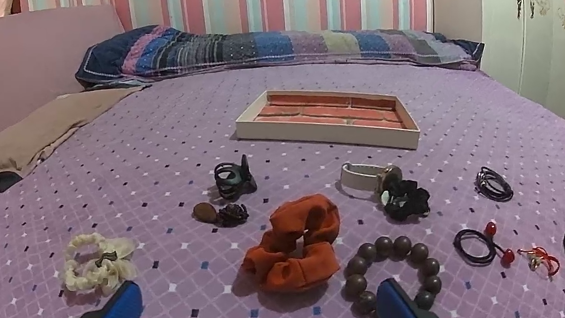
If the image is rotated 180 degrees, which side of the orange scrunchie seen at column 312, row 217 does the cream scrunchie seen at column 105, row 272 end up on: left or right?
Right.

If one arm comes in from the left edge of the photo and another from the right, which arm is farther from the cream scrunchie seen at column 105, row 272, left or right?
Right.

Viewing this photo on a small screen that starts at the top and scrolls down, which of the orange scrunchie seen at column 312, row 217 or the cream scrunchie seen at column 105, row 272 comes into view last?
The cream scrunchie.

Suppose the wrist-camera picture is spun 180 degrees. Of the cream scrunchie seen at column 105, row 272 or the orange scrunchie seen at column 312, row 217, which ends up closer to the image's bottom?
The orange scrunchie.

